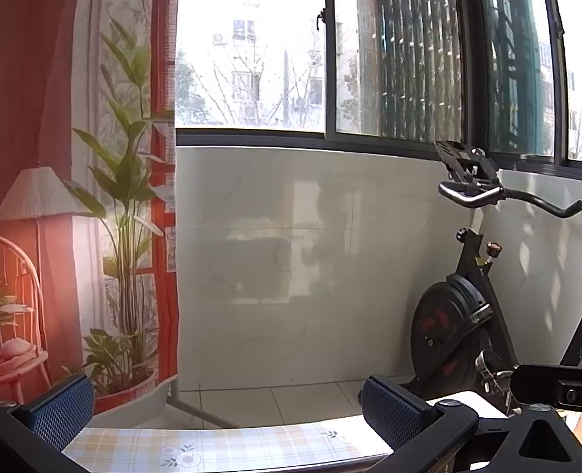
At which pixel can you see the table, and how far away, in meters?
(223,447), 0.595 meters

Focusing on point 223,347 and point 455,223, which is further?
point 455,223

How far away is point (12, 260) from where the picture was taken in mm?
808

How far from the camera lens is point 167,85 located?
1.194 meters

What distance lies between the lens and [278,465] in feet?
1.836

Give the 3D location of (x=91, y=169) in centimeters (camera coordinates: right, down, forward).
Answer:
(-50.9, -18.3, 98.8)

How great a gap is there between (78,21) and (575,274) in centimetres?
165.7

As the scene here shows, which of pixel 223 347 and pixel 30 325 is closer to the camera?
pixel 30 325

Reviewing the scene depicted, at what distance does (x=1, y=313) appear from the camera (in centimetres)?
78.8

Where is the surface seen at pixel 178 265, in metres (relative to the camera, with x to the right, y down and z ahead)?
(-0.412, 0.103, 1.496)

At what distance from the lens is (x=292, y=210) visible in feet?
5.219

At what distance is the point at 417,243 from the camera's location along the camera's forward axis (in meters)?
1.749

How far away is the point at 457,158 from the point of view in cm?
138.5

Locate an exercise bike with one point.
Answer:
(463, 315)

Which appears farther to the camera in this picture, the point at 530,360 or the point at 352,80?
the point at 352,80

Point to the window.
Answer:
(318, 25)

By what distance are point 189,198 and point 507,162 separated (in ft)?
4.495

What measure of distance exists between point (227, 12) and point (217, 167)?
673 mm

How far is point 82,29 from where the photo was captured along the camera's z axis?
894 millimetres

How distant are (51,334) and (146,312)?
1.094 ft
